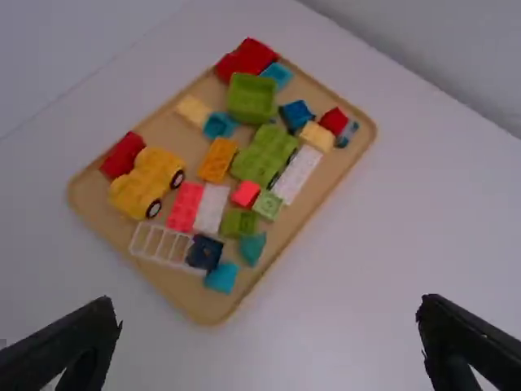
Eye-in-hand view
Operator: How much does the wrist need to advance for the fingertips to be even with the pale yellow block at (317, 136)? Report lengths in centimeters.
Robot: Approx. 36.9 cm.
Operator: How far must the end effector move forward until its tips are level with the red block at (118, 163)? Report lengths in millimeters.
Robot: Around 305 mm to go.
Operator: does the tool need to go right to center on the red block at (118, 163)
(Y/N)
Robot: N.
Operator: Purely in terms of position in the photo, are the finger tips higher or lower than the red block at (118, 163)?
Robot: The finger tips are lower in the photo.
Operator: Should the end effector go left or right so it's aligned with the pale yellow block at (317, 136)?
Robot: Should be right.
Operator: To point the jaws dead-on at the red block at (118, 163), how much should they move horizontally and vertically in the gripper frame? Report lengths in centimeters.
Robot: The sideways and vertical offset from the gripper's axis to the red block at (118, 163) is 18.7 cm to the left and 6.2 cm down.
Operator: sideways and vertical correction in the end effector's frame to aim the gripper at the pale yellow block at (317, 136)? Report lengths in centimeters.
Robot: It's 7.0 cm to the right and 4.6 cm down.
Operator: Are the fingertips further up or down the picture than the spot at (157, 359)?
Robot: The fingertips are further up in the picture.
